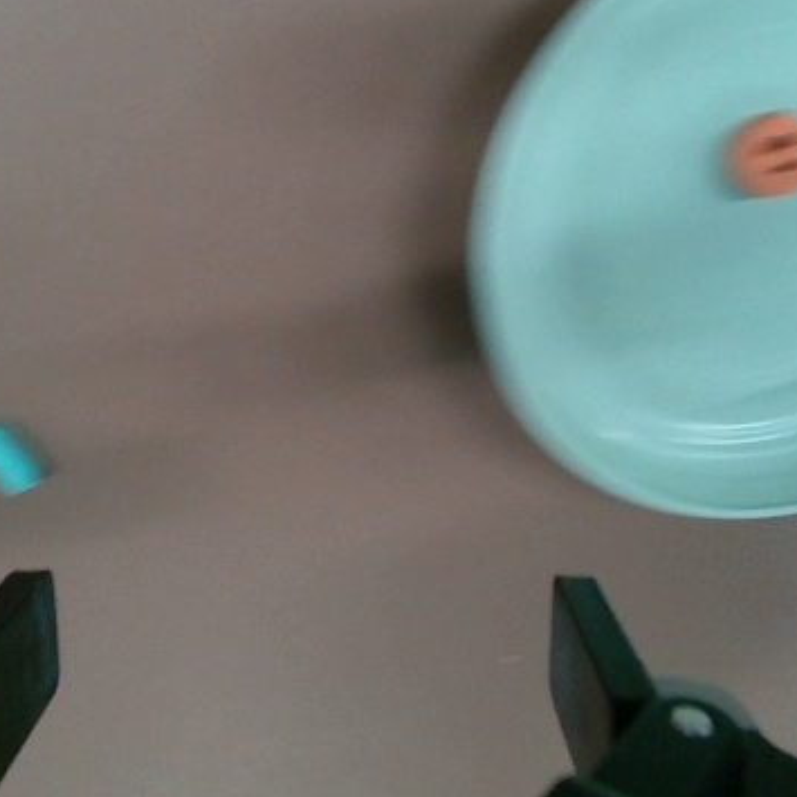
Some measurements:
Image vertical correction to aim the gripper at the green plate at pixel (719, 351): up
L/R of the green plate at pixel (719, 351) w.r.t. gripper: right
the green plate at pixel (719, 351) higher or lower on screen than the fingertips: higher
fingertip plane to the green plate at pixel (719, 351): 5.1 in
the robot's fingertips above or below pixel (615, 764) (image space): above
